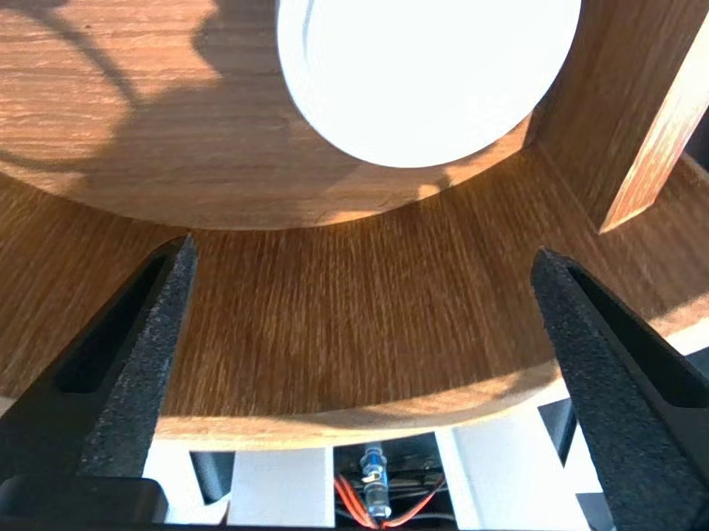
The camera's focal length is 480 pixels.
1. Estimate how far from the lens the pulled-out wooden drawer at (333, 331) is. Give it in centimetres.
~19.0 cm
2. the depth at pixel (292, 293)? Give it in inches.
~8.2 in
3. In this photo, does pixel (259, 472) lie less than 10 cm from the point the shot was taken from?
nope
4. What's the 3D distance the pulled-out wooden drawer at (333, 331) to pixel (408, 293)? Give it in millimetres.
~34 mm
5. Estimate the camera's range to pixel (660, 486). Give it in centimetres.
~7.8 cm
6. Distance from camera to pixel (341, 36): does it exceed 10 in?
nope
